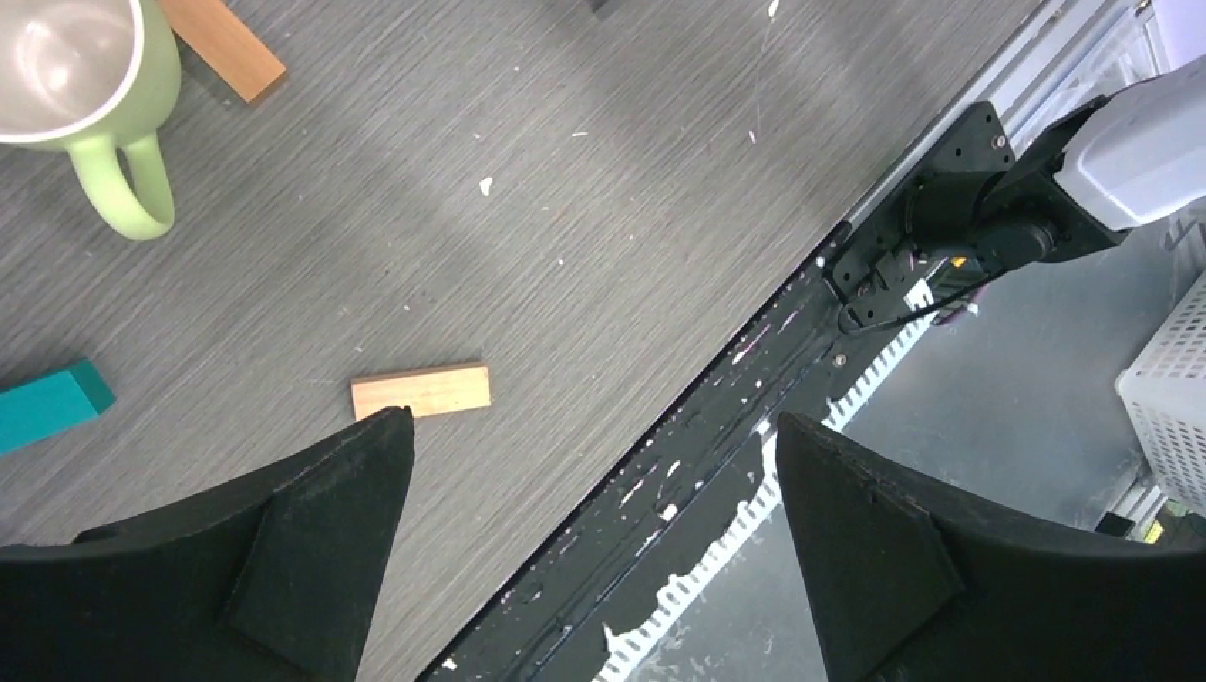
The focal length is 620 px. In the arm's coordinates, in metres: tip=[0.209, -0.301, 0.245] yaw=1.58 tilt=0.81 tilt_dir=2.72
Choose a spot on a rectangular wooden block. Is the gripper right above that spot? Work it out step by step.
Rectangular wooden block: pixel (441, 390)
Spot straight below the gripper: (442, 319)
Offset right in the picture ≈ -0.003 m
Offset up in the picture ≈ -0.039 m
Picture right, in the arm's axes = (cos(yaw), sin(yaw)) = (cos(1.58), sin(1.58)) = (-0.009, 1.000)
Picture up, in the arm's axes = (-sin(yaw), cos(yaw)) = (-1.000, -0.009)
Move = offset right × picture right + offset up × picture up = -0.003 × (-0.009, 1.000) + (-0.039) × (-1.000, -0.009) = (0.039, -0.003) m
Goal = tip + move = (0.209, -0.301) + (0.039, -0.003) = (0.248, -0.304) m
Distance to move = √(0.039² + (-0.003)²) = 0.039 m
Lined up (within 0.02 m)? 0.039 ≥ 0.02, so no
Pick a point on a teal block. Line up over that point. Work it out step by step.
Teal block: pixel (64, 398)
Spot straight below the gripper: (442, 319)
Offset right in the picture ≈ -0.171 m
Offset up in the picture ≈ -0.024 m
Picture right, in the arm's axes = (cos(yaw), sin(yaw)) = (cos(1.58), sin(1.58)) = (-0.009, 1.000)
Picture up, in the arm's axes = (-sin(yaw), cos(yaw)) = (-1.000, -0.009)
Move = offset right × picture right + offset up × picture up = -0.171 × (-0.009, 1.000) + (-0.024) × (-1.000, -0.009) = (0.026, -0.171) m
Goal = tip + move = (0.209, -0.301) + (0.026, -0.171) = (0.235, -0.472) m
Distance to move = √(0.026² + (-0.171)²) = 0.173 m
Already lined up (within 0.02 m)? 0.173 ≥ 0.02, so no
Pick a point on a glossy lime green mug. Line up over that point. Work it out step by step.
Glossy lime green mug: pixel (90, 64)
Spot straight below the gripper: (442, 319)
Offset right in the picture ≈ -0.151 m
Offset up in the picture ≈ 0.123 m
Picture right, in the arm's axes = (cos(yaw), sin(yaw)) = (cos(1.58), sin(1.58)) = (-0.009, 1.000)
Picture up, in the arm's axes = (-sin(yaw), cos(yaw)) = (-1.000, -0.009)
Move = offset right × picture right + offset up × picture up = -0.151 × (-0.009, 1.000) + 0.123 × (-1.000, -0.009) = (-0.122, -0.152) m
Goal = tip + move = (0.209, -0.301) + (-0.122, -0.152) = (0.087, -0.453) m
Distance to move = √((-0.122)² + (-0.152)²) = 0.195 m
Already lined up (within 0.02 m)? 0.195 ≥ 0.02, so no
